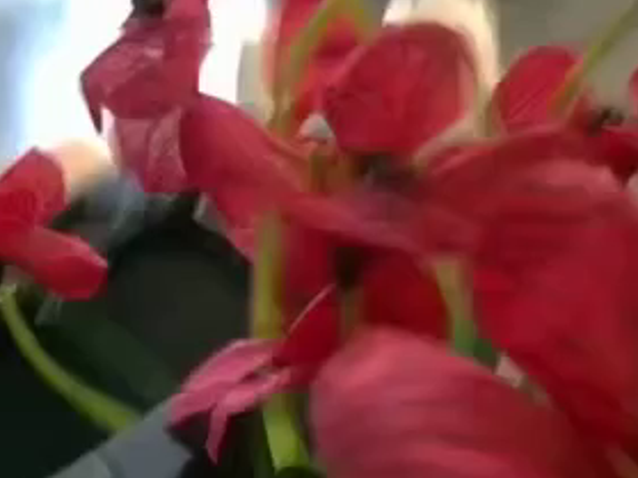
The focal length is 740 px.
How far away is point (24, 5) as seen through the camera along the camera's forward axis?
9.974 ft

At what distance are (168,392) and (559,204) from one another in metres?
0.426

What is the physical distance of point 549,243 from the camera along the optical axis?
0.082 meters

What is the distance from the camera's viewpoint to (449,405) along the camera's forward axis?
74 millimetres

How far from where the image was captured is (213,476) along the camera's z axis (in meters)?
0.083

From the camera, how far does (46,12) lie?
2965mm

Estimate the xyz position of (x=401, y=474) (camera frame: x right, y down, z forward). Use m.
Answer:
(0.008, 0.022, 0.070)

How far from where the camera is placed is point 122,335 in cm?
51.9

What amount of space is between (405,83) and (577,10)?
290.1cm

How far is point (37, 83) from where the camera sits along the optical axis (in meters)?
2.508

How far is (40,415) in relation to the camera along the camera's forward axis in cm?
46.9

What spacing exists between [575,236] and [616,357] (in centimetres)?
1.4

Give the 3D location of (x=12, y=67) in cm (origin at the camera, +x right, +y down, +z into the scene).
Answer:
(-103.1, -57.8, 259.9)

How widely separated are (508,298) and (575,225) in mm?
11
